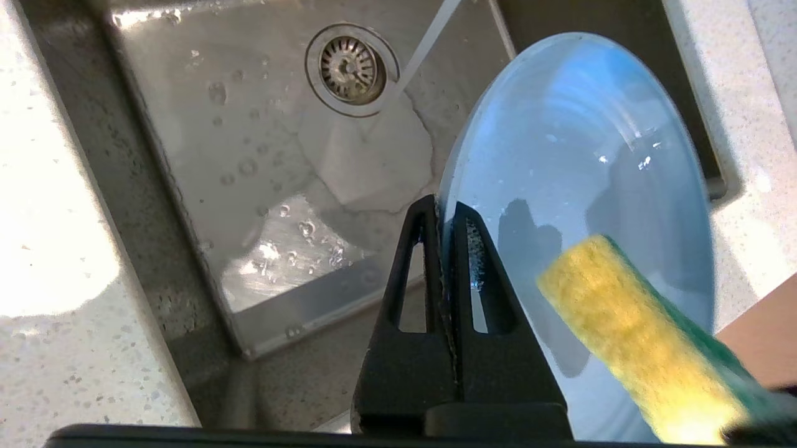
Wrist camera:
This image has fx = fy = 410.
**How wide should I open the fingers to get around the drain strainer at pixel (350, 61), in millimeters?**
It's about 101 mm across.

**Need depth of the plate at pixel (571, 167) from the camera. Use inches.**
7.5 in, roughly.

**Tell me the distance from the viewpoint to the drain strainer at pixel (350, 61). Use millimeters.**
Estimated at 485 mm.

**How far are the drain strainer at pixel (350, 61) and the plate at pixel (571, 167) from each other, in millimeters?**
Just about 369 mm.

